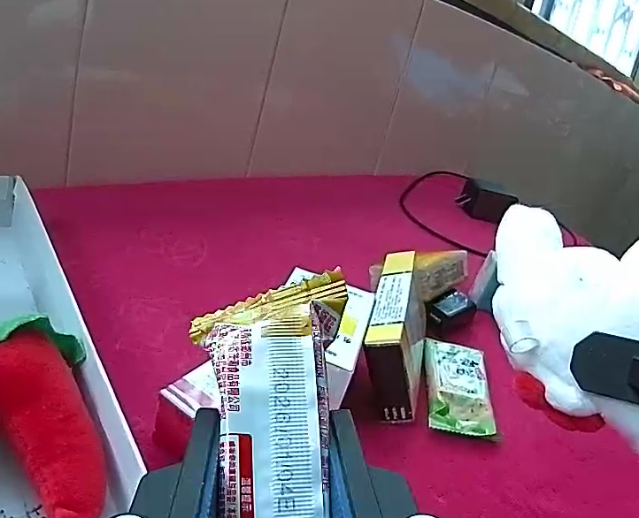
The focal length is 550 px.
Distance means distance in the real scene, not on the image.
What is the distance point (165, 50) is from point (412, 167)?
1.340 feet

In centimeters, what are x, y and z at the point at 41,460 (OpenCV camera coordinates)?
(-10.5, 7.6, 17.7)

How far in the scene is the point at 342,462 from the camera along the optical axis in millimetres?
97

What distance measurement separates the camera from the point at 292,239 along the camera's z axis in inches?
18.90

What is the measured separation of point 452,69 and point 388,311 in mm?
517

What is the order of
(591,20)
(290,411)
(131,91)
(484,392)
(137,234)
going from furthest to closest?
(591,20)
(131,91)
(137,234)
(484,392)
(290,411)

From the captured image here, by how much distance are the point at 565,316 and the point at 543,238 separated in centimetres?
4.3

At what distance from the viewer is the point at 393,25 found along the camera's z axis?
0.605m

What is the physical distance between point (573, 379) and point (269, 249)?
318 millimetres

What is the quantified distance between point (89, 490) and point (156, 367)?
0.117 m

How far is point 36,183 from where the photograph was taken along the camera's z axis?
43.5 centimetres

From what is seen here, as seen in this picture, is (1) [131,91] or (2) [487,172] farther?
(2) [487,172]

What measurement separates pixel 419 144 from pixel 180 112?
365mm

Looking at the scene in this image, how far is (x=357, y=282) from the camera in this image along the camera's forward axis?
44.2 centimetres

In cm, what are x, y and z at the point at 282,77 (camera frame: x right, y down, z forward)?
(-3.6, -19.0, 54.8)

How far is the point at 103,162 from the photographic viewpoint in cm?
47.0

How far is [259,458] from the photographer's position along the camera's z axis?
0.324 feet

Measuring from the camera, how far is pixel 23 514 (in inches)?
7.07

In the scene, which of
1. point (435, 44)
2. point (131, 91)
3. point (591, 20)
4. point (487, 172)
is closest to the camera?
point (131, 91)

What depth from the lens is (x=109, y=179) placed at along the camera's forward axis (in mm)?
481

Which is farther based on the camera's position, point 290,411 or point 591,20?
point 591,20

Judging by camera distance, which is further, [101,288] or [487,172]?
[487,172]

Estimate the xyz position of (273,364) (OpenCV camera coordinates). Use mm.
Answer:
(-9, 22, 111)
